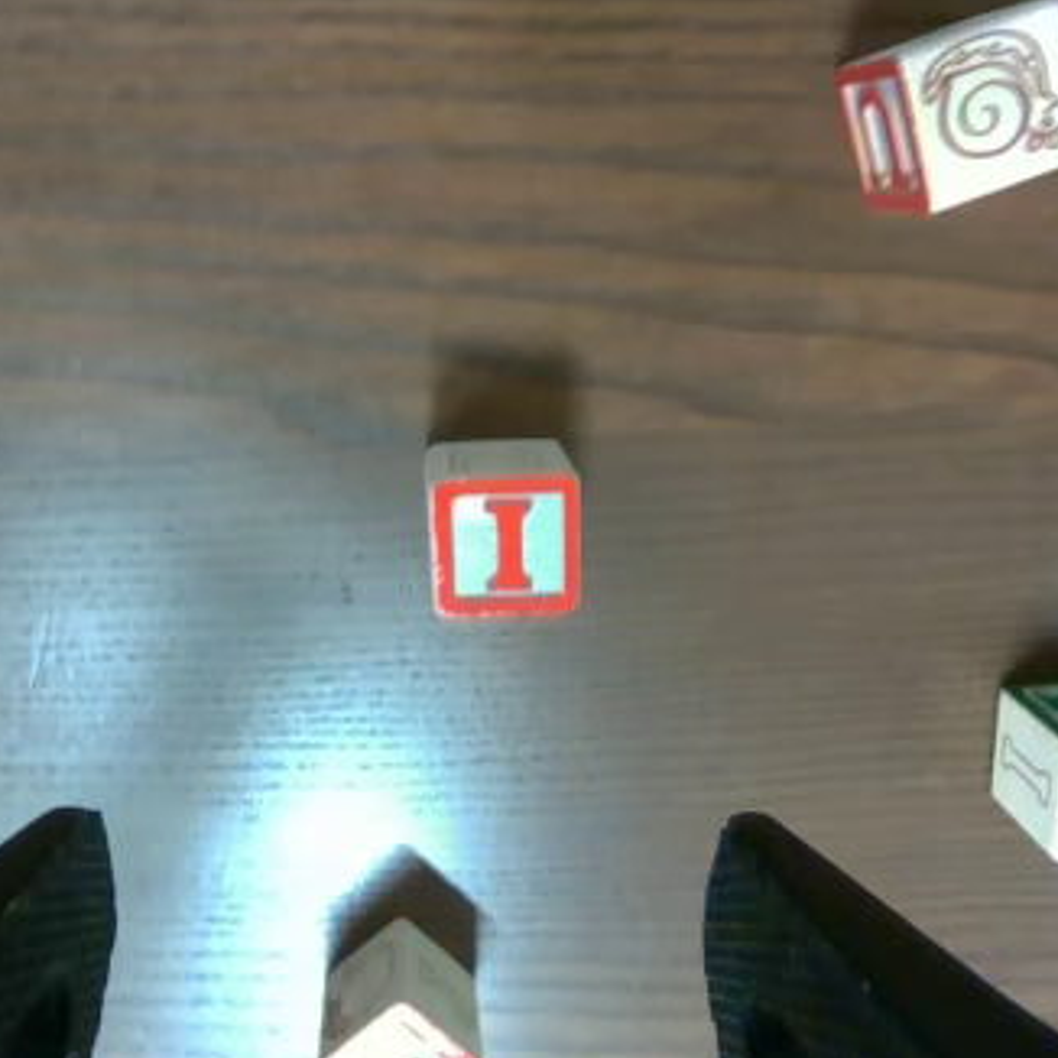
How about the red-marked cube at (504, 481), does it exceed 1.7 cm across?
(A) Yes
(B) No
A
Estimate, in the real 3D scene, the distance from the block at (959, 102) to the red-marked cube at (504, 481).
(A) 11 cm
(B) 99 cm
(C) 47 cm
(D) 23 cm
A
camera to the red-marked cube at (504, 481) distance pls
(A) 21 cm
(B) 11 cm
A
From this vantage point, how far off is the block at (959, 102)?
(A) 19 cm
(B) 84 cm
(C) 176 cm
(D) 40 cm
A
